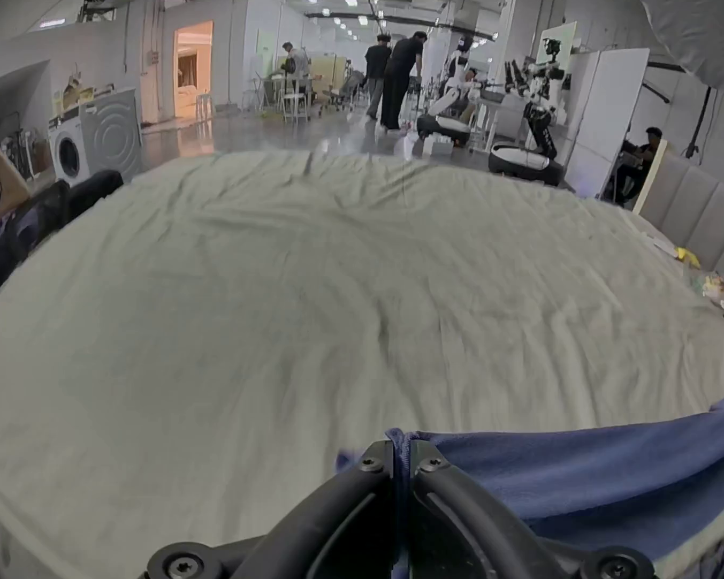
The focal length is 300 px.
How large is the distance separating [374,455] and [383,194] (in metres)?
0.645

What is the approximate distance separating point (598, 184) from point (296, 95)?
4.418m

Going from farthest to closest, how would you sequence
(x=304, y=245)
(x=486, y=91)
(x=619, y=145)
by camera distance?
(x=486, y=91) → (x=619, y=145) → (x=304, y=245)

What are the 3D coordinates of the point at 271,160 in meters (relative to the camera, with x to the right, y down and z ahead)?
(-0.286, -0.395, 0.870)

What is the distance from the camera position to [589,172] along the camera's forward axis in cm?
237.0

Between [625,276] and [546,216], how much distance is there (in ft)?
0.898

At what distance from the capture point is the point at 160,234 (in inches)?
19.51

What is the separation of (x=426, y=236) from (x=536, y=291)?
0.698 feet

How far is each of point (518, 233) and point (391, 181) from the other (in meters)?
0.347

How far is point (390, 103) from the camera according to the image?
371.6 cm

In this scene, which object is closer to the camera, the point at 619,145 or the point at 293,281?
the point at 293,281

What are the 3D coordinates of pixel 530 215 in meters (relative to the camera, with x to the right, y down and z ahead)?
(0.426, -0.199, 0.691)

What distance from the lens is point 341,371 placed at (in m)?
0.295

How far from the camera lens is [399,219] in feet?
1.889

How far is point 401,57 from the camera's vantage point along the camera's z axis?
3366mm

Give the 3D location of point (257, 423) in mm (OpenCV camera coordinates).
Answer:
(-96, 117, 245)

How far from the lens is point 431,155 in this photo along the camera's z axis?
10.198ft

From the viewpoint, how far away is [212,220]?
1.759 ft

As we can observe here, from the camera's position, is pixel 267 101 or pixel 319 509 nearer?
pixel 319 509

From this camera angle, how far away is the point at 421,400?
0.272m

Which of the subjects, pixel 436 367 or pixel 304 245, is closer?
pixel 436 367

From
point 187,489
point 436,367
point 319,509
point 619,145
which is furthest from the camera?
point 619,145

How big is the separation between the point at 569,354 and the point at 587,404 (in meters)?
0.078
